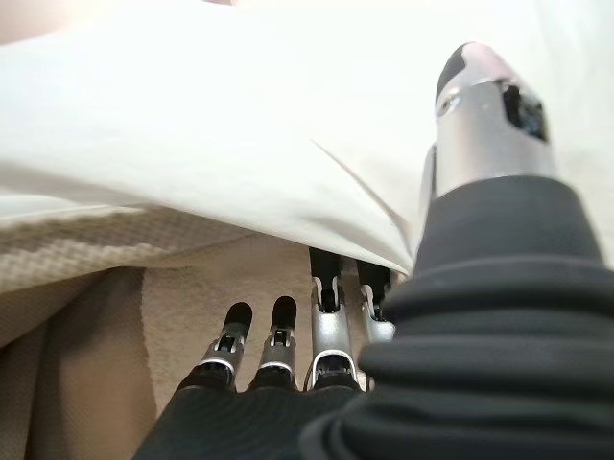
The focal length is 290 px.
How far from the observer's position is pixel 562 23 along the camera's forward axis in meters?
0.140

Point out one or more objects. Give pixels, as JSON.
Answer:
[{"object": "beige sheet", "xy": [95, 287]}]
